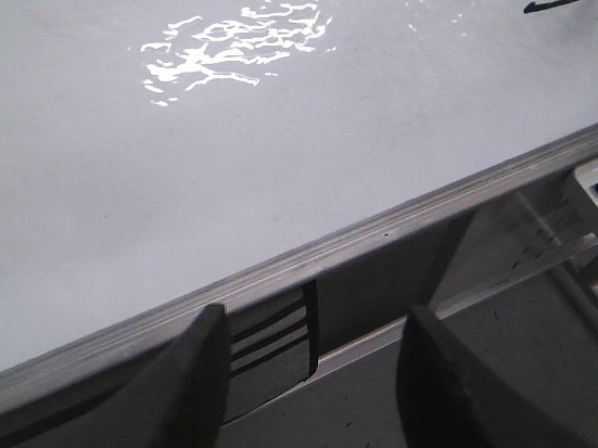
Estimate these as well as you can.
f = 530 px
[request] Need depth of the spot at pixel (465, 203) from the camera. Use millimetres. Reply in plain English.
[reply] The spot at pixel (465, 203) lies at roughly 310 mm from the camera.
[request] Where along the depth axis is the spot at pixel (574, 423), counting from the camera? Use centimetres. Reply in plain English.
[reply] The distance from the camera to the spot at pixel (574, 423) is 105.0 cm.
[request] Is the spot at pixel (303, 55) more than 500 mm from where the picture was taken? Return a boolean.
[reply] False
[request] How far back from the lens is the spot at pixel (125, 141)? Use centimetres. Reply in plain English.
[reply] The spot at pixel (125, 141) is at a depth of 23.9 cm.
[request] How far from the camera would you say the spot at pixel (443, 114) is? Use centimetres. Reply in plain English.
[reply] From where the picture was taken, the spot at pixel (443, 114) is about 29.1 cm away.
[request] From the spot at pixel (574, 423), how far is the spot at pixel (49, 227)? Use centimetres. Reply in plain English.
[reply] In the real scene, the spot at pixel (574, 423) and the spot at pixel (49, 227) are separated by 109.9 cm, point to point.
